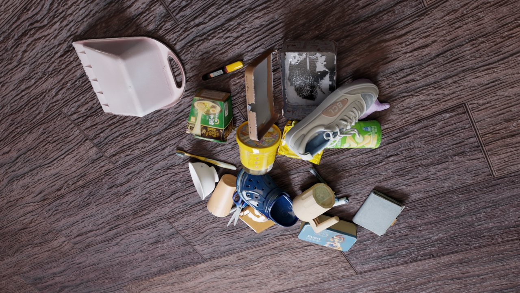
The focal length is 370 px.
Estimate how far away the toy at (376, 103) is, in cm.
89.8
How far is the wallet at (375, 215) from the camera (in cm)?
110.2
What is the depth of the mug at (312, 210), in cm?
107.2
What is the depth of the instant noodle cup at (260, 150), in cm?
100.5
